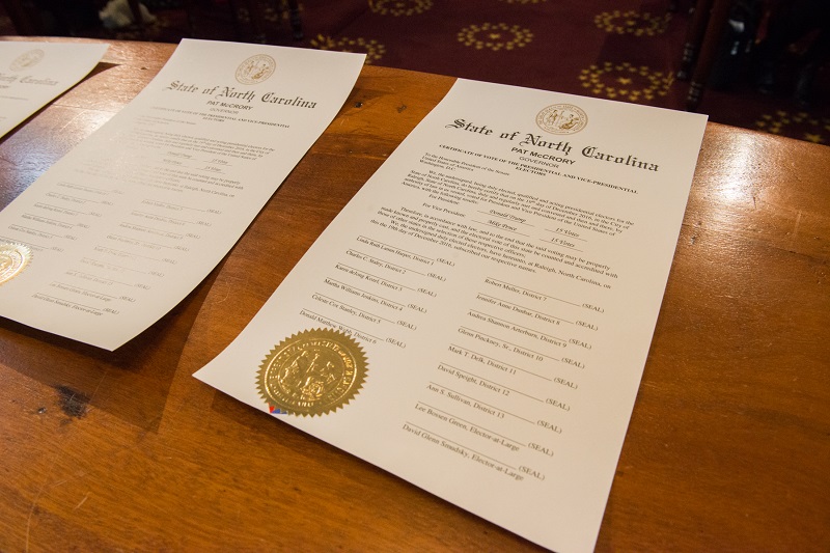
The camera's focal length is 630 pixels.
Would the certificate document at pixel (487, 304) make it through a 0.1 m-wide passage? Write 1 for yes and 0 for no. 0
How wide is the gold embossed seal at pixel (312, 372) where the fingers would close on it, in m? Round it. 0.06 m
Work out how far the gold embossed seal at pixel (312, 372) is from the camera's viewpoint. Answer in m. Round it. 0.34 m
